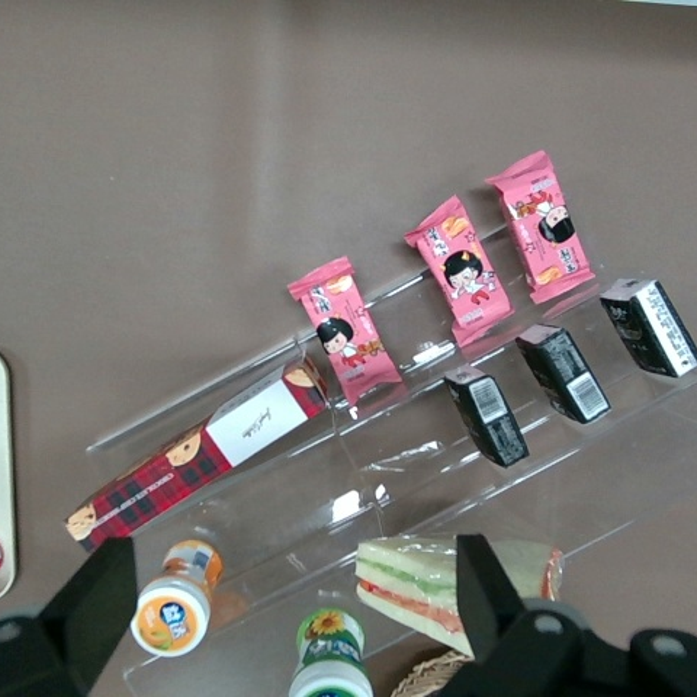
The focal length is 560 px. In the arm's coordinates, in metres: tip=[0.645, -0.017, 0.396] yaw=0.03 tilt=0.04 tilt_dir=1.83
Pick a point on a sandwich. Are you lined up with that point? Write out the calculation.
Sandwich: pixel (405, 574)
Spot straight below the gripper: (331, 368)
Error right in the picture ≈ 0.052 m
Error up in the picture ≈ -0.123 m
Picture right, in the arm's axes = (cos(yaw), sin(yaw)) = (cos(0.03), sin(0.03)) = (1.000, 0.030)
Picture up, in the arm's axes = (-sin(yaw), cos(yaw)) = (-0.030, 1.000)
Move = error right × picture right + error up × picture up = 0.052 × (1.000, 0.030) + (-0.123) × (-0.030, 1.000) = (0.056, -0.121) m
Goal = tip + move = (0.645, -0.017) + (0.056, -0.121) = (0.701, -0.138) m
Distance to move = √(0.056² + (-0.121)²) = 0.133 m
Lined up (within 0.02 m)? 0.133 ≥ 0.02, so no
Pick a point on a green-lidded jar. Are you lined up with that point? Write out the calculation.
Green-lidded jar: pixel (331, 638)
Spot straight below the gripper: (331, 368)
Error right in the picture ≈ 0.001 m
Error up in the picture ≈ -0.170 m
Picture right, in the arm's axes = (cos(yaw), sin(yaw)) = (cos(0.03), sin(0.03)) = (1.000, 0.030)
Picture up, in the arm's axes = (-sin(yaw), cos(yaw)) = (-0.030, 1.000)
Move = error right × picture right + error up × picture up = 0.001 × (1.000, 0.030) + (-0.170) × (-0.030, 1.000) = (0.006, -0.170) m
Goal = tip + move = (0.645, -0.017) + (0.006, -0.170) = (0.651, -0.187) m
Distance to move = √(0.006² + (-0.170)²) = 0.170 m
Lined up (within 0.02 m)? 0.170 ≥ 0.02, so no
